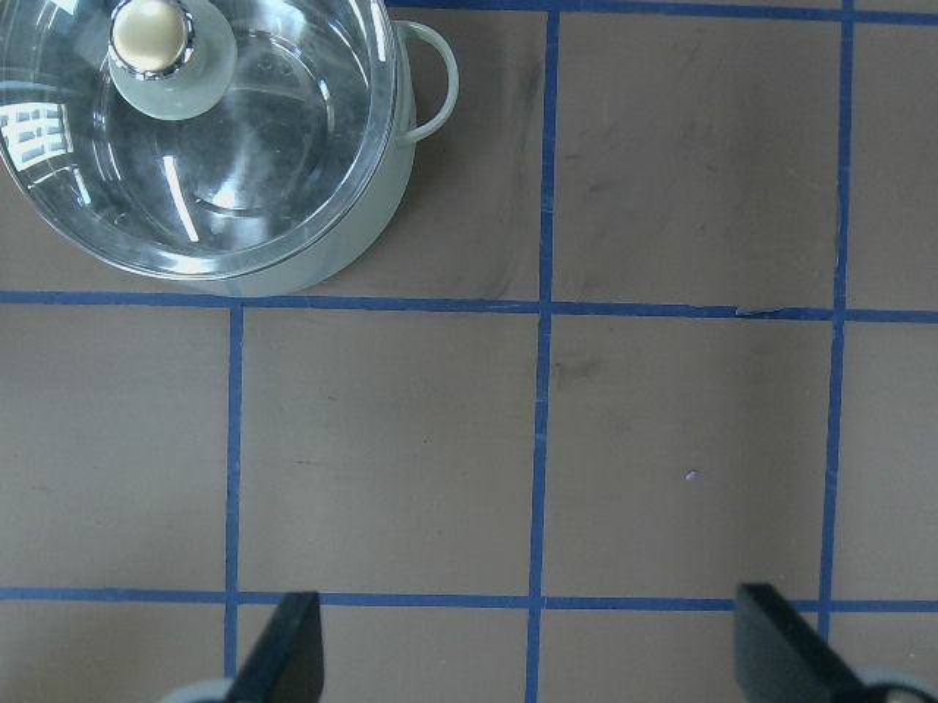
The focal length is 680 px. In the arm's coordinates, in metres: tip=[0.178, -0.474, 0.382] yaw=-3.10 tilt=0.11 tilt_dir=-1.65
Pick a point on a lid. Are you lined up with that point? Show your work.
Lid: at (194, 147)
Where the gripper would land: (483, 432)
Offset right in the image ≈ -0.198 m
Offset up in the image ≈ 0.208 m
Image right, in the arm's axes = (cos(yaw), sin(yaw)) = (cos(-3.10), sin(-3.10)) = (-0.999, -0.042)
Image up, in the arm's axes = (-sin(yaw), cos(yaw)) = (0.042, -0.999)
Move = offset right × image right + offset up × image up = -0.198 × (-0.999, -0.042) + 0.208 × (0.042, -0.999) = (0.207, -0.199) m
Target = tip + move = (0.178, -0.474) + (0.207, -0.199) = (0.385, -0.673) m
Length of the move = √(0.207² + (-0.199)²) = 0.287 m
Lined up (within 0.02 m)? 0.287 ≥ 0.02, so no
